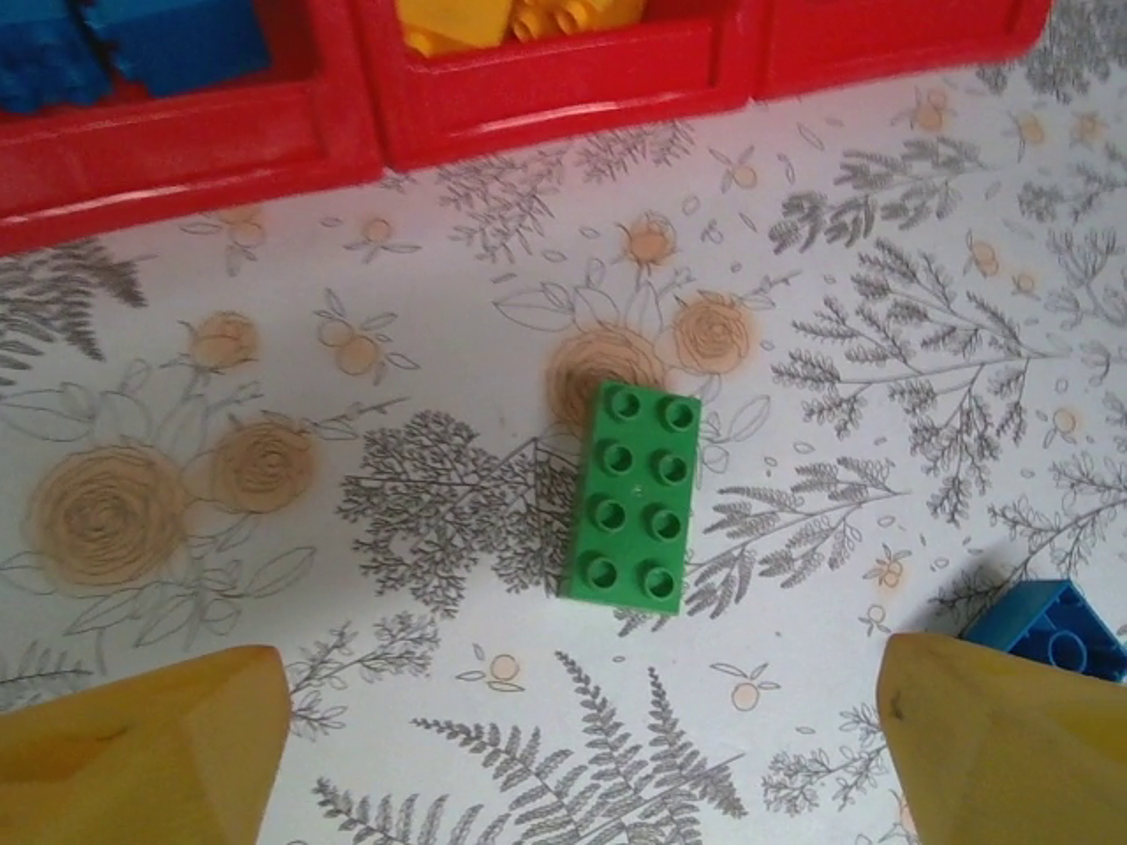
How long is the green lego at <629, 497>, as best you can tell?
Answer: 6.3 cm or so.
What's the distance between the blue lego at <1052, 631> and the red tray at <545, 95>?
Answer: About 22.2 cm apart.
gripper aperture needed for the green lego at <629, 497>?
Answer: 3.3 cm
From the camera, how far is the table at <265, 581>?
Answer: Roughly 19.0 cm.
